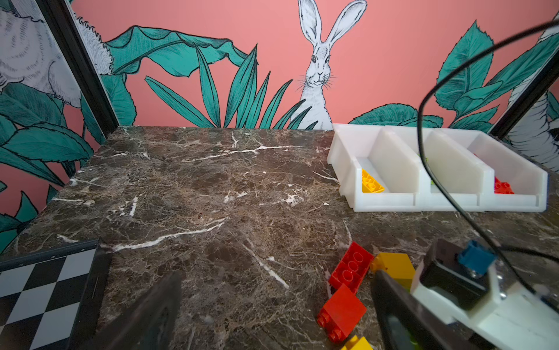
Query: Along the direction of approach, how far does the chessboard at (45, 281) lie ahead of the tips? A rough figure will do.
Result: Roughly 7 cm
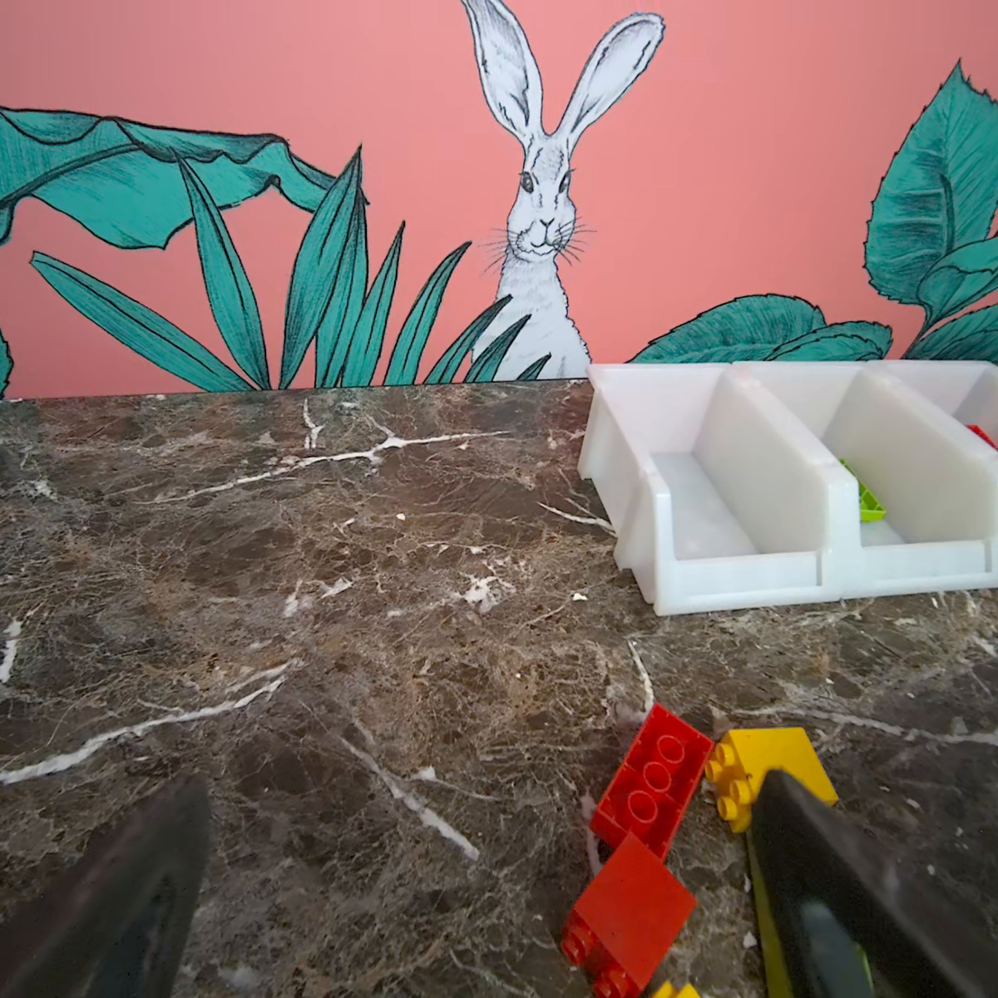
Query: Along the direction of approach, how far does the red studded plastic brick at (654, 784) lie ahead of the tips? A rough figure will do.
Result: Roughly 11 cm
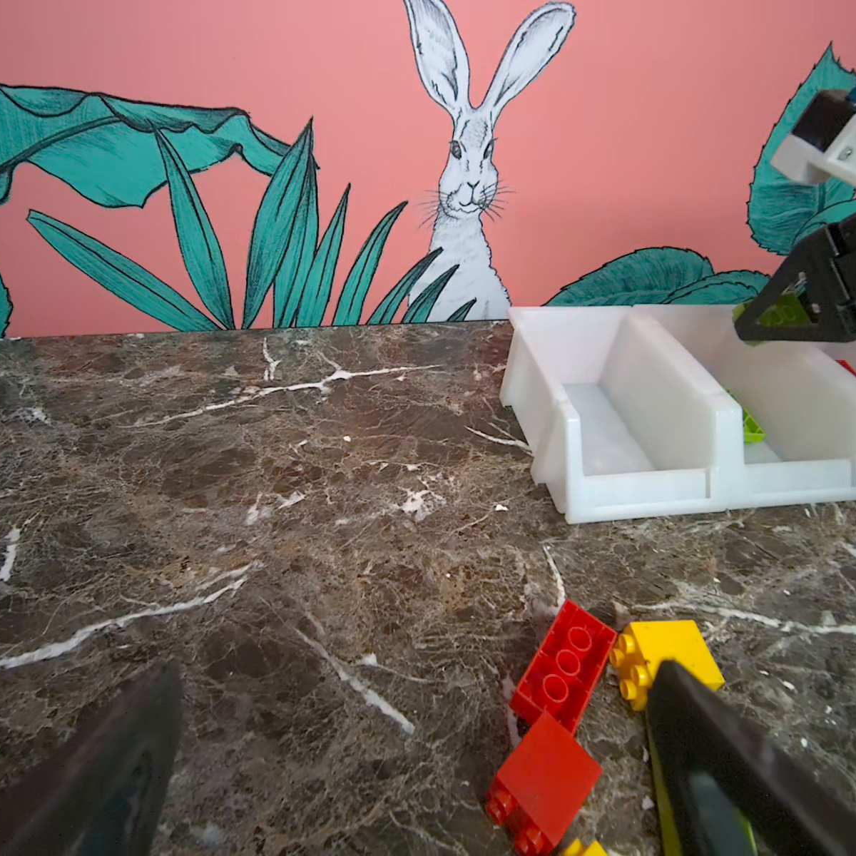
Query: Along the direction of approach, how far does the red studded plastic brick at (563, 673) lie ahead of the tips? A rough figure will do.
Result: Roughly 10 cm
